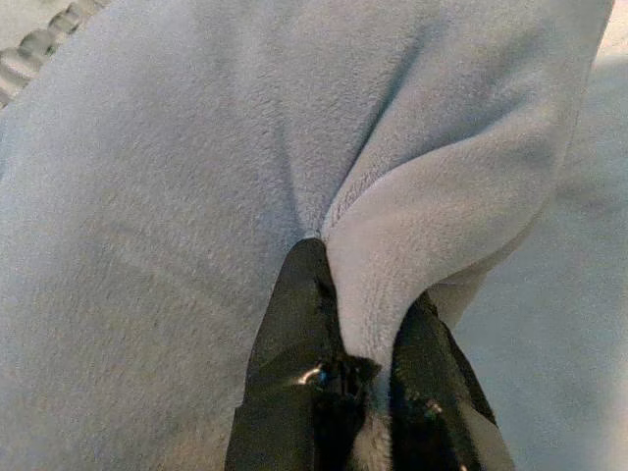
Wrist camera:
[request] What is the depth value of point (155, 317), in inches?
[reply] 3.3
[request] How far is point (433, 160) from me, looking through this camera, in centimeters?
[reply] 8.4
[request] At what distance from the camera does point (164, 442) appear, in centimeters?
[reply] 7.6
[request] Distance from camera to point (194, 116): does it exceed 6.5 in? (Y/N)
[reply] N.
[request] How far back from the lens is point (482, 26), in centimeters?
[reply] 9.4
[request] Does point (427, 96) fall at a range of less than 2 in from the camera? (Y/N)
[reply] N.
